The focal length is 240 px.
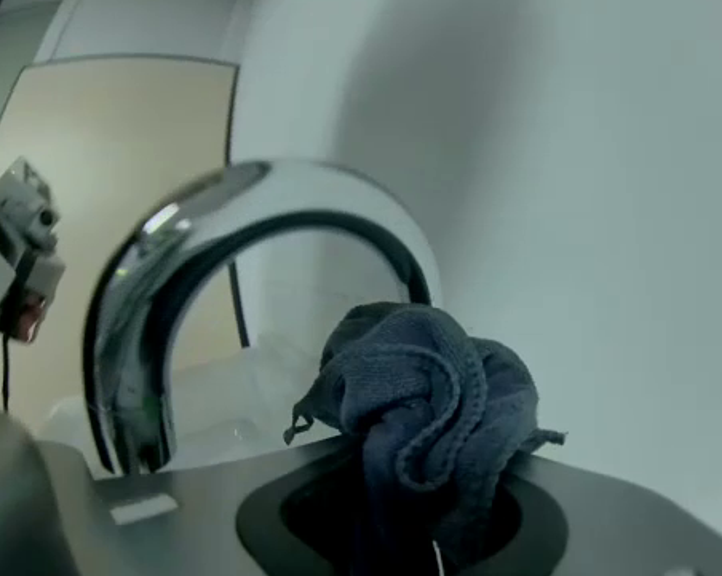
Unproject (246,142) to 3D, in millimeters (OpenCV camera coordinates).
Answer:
(-344, -424, 652)

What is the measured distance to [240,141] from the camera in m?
0.711

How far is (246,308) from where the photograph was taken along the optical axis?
736mm

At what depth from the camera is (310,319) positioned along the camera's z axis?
0.408 m

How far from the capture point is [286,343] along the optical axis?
505 millimetres

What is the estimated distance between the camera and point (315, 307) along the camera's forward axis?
387mm

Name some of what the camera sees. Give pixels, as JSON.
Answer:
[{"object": "chrome faucet", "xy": [162, 295]}, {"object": "cloth", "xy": [417, 390]}]

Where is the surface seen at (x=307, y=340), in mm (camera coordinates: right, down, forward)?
(-98, 93, 431)

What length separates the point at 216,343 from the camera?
742 mm

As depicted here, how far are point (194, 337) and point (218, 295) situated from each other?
151 mm

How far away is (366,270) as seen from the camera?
284mm

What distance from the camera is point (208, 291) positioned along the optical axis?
74.8 cm
